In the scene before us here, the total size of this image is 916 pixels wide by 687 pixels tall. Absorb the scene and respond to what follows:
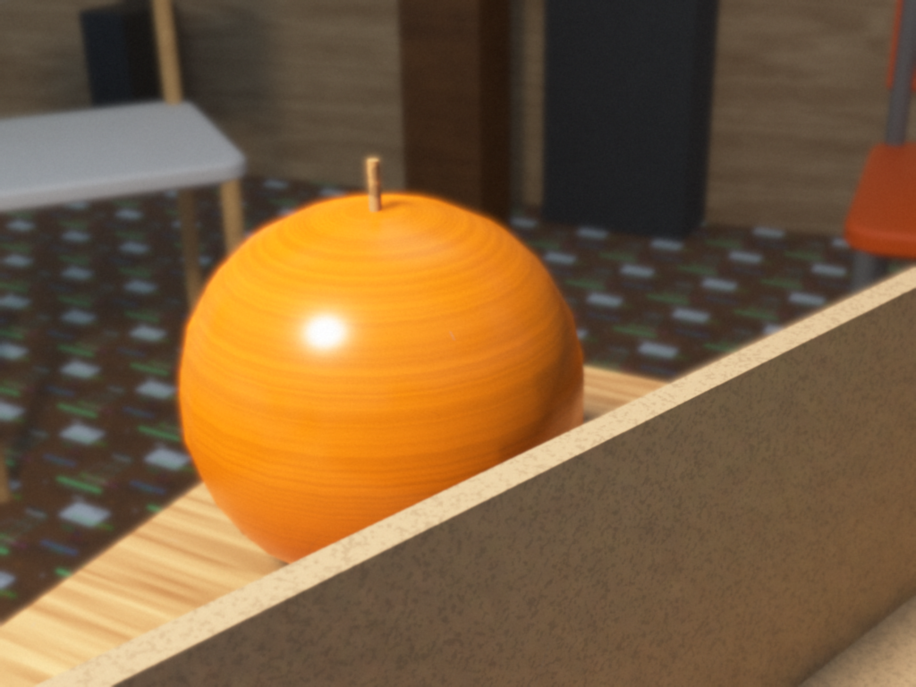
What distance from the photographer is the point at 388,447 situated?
21.9cm

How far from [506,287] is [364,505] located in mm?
49

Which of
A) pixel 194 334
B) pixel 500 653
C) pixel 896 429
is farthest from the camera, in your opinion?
pixel 194 334

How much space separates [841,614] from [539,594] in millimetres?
91

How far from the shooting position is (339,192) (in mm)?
3130

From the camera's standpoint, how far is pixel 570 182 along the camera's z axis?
110.92 inches

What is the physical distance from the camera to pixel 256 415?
0.736 ft

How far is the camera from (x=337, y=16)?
3013 millimetres

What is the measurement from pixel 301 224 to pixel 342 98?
2.926m

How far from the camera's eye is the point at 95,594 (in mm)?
260

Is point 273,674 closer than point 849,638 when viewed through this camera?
Yes

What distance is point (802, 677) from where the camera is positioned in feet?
0.739

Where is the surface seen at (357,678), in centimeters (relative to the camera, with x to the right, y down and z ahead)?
(-1.2, 3.9, 14.4)

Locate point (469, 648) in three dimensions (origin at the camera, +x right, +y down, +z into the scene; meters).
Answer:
(0.001, 0.039, 0.156)

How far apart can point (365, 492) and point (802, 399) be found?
0.078 meters

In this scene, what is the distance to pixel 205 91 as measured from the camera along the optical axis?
10.626 ft

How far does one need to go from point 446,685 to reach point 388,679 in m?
0.011

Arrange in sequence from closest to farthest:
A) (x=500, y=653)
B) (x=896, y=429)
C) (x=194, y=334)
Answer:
(x=500, y=653) < (x=896, y=429) < (x=194, y=334)

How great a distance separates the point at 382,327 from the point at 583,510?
0.069 metres

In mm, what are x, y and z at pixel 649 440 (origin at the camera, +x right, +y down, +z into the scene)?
(26, 13, 169)

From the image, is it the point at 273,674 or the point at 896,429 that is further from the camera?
the point at 896,429

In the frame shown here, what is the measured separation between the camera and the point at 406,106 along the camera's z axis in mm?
2663

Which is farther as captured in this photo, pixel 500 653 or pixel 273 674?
pixel 500 653
